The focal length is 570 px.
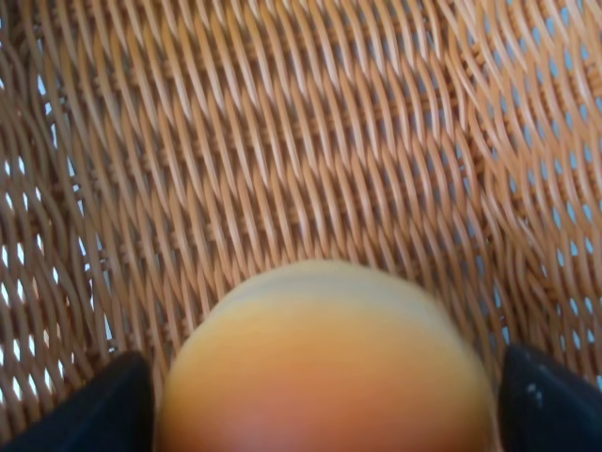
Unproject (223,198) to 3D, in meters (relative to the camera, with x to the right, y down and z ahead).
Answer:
(-0.026, -0.010, 0.181)

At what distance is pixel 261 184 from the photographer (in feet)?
0.60

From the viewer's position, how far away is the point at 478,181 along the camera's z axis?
18.7cm

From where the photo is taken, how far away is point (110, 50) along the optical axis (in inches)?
7.17

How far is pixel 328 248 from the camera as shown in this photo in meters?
0.18

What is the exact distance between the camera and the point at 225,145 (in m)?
0.18

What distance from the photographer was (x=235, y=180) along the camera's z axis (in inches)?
7.17

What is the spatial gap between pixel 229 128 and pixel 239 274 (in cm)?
4.7

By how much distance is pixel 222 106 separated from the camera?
0.18 metres

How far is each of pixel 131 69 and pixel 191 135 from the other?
0.03m

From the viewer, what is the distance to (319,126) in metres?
0.18

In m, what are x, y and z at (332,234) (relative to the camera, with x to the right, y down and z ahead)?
(0.008, 0.002, 0.185)

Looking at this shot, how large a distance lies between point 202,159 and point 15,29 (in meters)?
0.07

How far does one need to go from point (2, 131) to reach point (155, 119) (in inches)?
1.71

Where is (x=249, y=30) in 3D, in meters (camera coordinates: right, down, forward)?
(-0.018, -0.064, 0.185)

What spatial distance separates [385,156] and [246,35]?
2.35 inches

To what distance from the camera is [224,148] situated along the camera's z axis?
0.18 metres

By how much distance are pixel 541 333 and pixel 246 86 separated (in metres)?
0.12
